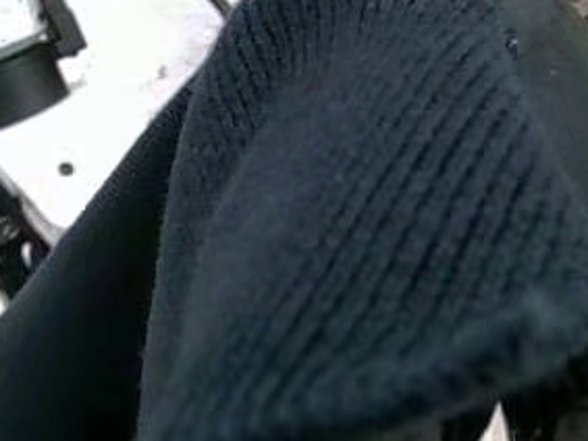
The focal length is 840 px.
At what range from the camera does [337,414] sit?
63 mm

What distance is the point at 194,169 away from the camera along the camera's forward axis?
0.261 feet

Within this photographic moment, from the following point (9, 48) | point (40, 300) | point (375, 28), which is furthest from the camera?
point (9, 48)

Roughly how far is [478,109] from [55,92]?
10.12 inches

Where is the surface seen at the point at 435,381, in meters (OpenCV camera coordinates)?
(0.010, 0.012, 0.063)

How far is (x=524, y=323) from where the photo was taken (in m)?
0.06

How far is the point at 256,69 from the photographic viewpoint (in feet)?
0.24

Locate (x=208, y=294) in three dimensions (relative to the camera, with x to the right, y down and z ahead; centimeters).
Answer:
(-0.7, 0.6, 7.4)

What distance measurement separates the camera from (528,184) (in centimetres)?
7.0

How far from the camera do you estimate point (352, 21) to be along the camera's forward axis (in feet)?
0.23

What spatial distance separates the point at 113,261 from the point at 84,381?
0.095 ft

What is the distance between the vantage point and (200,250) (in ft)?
0.26

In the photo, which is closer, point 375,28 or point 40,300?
point 375,28

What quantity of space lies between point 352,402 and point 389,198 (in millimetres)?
16

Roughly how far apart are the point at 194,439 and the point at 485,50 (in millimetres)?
40

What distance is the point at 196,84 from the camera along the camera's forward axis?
0.08 meters

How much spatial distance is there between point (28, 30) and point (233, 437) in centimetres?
26.3

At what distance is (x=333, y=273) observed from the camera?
0.07 metres

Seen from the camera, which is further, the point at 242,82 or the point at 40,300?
the point at 40,300

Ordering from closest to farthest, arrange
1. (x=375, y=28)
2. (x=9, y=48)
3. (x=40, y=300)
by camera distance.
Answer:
1. (x=375, y=28)
2. (x=40, y=300)
3. (x=9, y=48)

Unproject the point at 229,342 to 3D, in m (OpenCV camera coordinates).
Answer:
(-0.005, 0.009, 0.069)

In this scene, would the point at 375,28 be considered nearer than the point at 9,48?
Yes

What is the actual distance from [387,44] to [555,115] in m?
0.02
